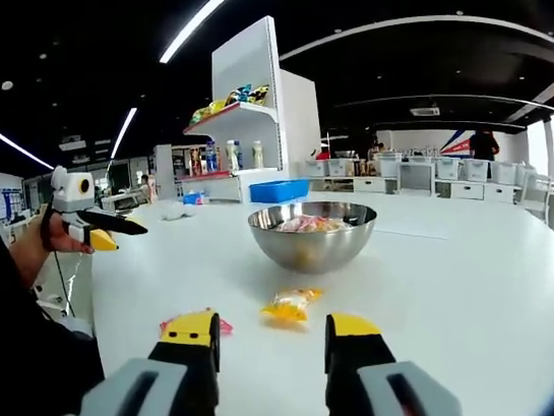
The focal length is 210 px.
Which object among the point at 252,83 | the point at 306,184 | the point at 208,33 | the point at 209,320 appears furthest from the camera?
the point at 208,33

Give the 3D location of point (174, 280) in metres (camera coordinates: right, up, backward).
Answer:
(-0.174, -0.122, -0.319)

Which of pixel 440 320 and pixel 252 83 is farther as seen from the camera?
pixel 252 83

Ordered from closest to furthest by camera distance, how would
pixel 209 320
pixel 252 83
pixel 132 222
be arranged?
pixel 209 320 < pixel 132 222 < pixel 252 83

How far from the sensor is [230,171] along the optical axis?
1050 millimetres

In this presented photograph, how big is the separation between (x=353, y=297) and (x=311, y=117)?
3612mm

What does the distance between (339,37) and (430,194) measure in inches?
92.81

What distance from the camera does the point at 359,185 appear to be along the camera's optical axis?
238.9 centimetres

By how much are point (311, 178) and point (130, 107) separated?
410.2cm

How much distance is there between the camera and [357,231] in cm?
24.9

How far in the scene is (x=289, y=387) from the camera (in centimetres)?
12.7

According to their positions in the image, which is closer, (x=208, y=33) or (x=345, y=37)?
(x=208, y=33)

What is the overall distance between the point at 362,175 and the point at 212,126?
1.85 m

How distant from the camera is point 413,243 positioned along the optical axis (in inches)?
15.04

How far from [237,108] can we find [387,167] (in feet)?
5.87

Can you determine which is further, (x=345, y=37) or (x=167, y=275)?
(x=345, y=37)

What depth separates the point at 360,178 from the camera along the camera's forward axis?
236.8cm

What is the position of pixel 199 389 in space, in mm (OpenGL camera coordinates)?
(-22, -51, -42)

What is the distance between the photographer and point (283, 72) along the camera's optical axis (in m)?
2.88

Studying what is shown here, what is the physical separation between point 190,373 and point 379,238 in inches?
18.41

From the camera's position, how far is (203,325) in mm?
77

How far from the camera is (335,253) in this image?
0.26 m

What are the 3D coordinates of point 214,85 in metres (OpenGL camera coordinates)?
(-0.529, 1.061, -1.587)
